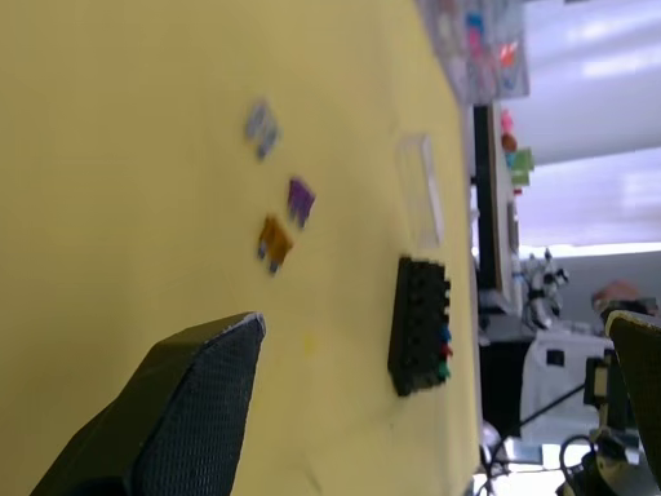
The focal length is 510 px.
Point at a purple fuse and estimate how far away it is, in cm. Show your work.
Pixel: (300, 202)
Opposite edges: (298, 223), (303, 182)
Size in the image = √((303 - 298)² + (223 - 182)²) = 41 px
Real size ≈ 1.8 cm
Depth = focal length · real size / size in the image = 510 · 1.8 / 41 = 22.4 cm
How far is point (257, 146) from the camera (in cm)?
18.2
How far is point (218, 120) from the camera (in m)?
0.159
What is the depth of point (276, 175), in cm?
19.6
